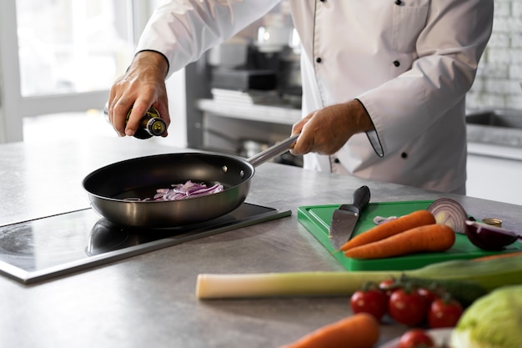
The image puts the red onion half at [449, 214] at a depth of 5.7 ft.
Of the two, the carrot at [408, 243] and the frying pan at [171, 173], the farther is the frying pan.
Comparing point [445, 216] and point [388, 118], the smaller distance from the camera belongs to point [445, 216].
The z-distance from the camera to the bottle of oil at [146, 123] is 6.5 ft.
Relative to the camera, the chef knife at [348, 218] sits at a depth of 5.9 ft.
